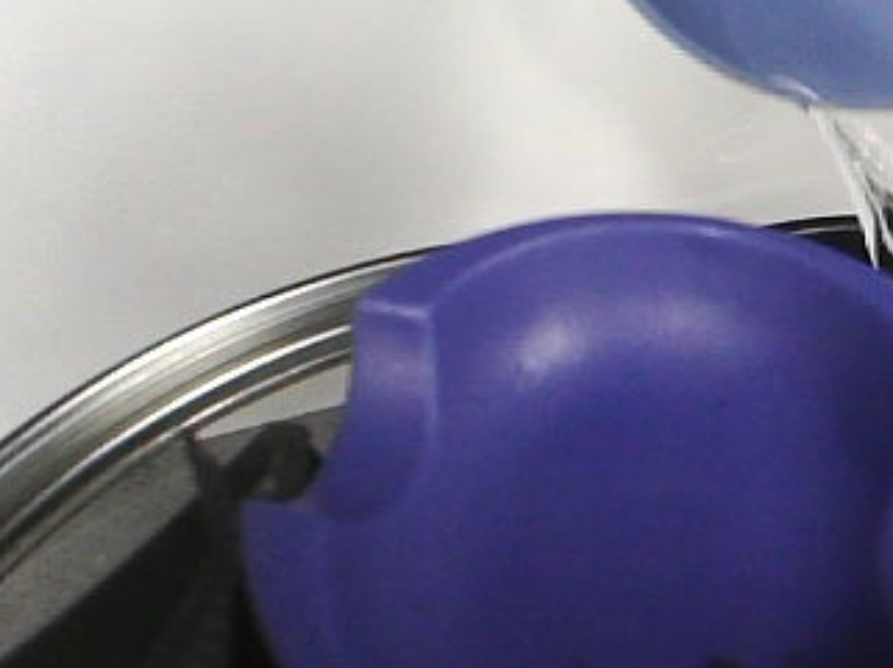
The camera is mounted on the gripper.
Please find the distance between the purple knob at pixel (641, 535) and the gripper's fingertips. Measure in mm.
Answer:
6 mm.
